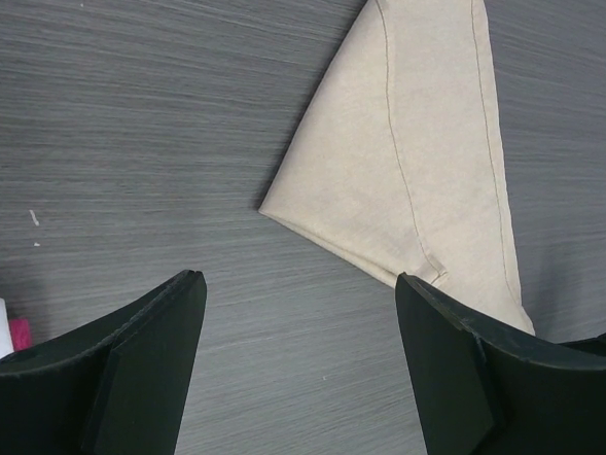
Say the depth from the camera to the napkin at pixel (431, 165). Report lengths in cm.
About 43.2 centimeters.
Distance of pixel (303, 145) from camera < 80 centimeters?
Yep.
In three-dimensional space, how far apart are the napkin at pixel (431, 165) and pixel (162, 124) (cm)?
About 27.7 centimeters.
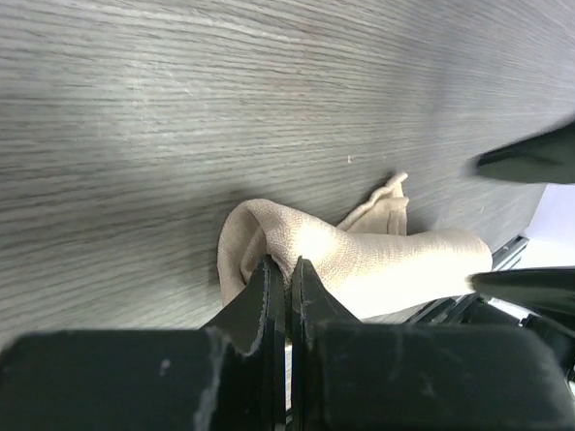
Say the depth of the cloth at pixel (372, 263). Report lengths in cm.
About 19.2 centimeters.
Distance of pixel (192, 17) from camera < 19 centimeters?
Yep.
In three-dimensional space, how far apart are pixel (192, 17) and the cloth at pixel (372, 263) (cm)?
About 13.6 centimeters.
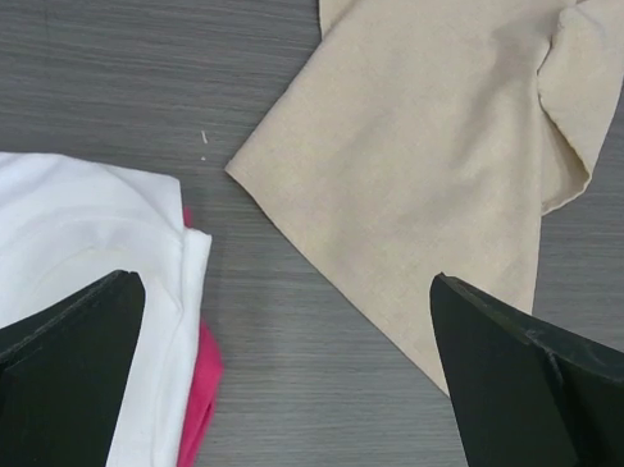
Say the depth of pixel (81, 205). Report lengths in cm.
About 30.8 centimeters.
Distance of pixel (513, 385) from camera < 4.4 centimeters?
Nope.
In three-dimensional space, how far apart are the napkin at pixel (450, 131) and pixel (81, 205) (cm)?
About 29.8 centimeters.
